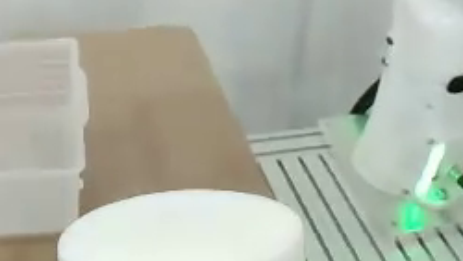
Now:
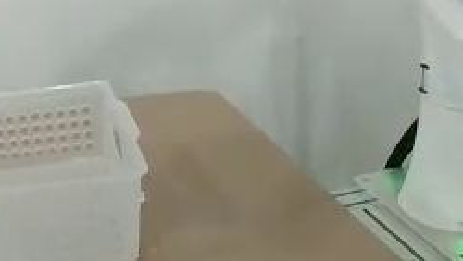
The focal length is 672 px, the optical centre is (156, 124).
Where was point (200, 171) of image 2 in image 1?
[152, 135]
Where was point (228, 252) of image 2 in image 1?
hidden
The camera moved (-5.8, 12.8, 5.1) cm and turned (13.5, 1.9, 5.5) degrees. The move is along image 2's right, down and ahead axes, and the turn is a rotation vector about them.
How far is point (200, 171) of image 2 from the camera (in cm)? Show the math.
In image 1: (152, 135)
Lens distortion: small
With the camera's turn undone = (152, 135) rotated by (-13.5, -1.9, -5.5) degrees = (138, 298)
Shift in y = 298 − 171 = 127 px
Pixels from centre = 298 − 124 = 174 px
Depth = (focal length × move down − pixels from centre × move ahead) ÷ shift = (672 × 12.8 − 174 × 5.1) ÷ 127 = (8601.6 − 887.4) ÷ 127 = 7714.2 ÷ 127 = 60.7 cm
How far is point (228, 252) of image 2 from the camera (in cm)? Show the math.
In image 1: hidden, so can't triangulate
Estimated depth ≈ 47.7 cm
